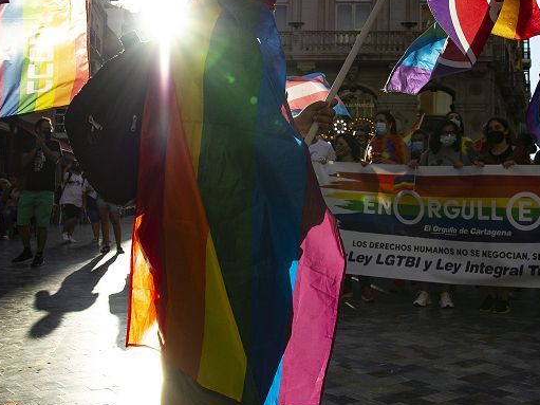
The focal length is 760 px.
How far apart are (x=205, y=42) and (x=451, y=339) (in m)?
4.44

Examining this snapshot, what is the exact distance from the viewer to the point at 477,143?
9.53 metres

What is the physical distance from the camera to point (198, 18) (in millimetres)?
2247

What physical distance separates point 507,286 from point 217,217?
229 inches

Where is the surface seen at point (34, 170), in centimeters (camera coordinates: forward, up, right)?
(1064, 45, -322)

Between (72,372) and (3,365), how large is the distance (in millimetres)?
519

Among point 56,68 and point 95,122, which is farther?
point 56,68

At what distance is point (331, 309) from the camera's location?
2.32 meters

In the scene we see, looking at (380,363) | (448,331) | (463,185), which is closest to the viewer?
(380,363)

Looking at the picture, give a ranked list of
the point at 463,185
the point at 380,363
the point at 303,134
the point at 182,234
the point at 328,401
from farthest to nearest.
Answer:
1. the point at 463,185
2. the point at 380,363
3. the point at 328,401
4. the point at 303,134
5. the point at 182,234

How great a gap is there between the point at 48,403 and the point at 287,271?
7.98 feet

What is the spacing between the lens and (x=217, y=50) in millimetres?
2177

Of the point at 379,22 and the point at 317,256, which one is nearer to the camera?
the point at 317,256

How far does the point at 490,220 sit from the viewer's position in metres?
7.47

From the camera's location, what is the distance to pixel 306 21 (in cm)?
3115

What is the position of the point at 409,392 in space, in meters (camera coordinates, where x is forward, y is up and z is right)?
(4.41, -1.08, 0.80)

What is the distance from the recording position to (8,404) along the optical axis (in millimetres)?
4122

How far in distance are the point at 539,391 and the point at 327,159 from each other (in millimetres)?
5292

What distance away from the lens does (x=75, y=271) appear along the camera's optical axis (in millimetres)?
10627

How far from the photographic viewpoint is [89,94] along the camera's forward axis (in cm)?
231

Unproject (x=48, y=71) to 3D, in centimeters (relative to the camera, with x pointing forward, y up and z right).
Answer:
(531, 91, -153)

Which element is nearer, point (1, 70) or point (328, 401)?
point (328, 401)

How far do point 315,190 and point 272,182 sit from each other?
0.20 m
